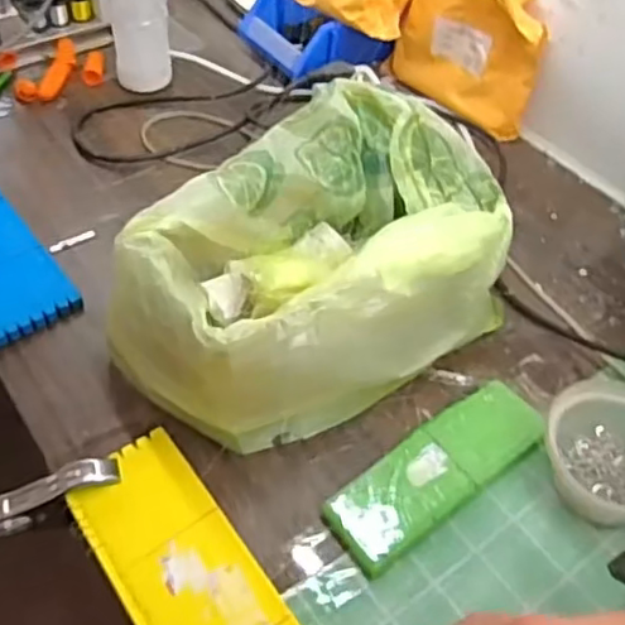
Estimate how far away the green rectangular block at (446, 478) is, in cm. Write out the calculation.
Opposite edges: (342, 546), (522, 398)
Actual size ≈ 16.8 cm
Size in the image = sqrt((522 - 342)^2 + (546 - 398)^2) = 233 px
Focal length ≈ 790 px
Distance from the camera = focal length * actual size / size in the image = 790 * 16.8 / 233 = 57.0 cm
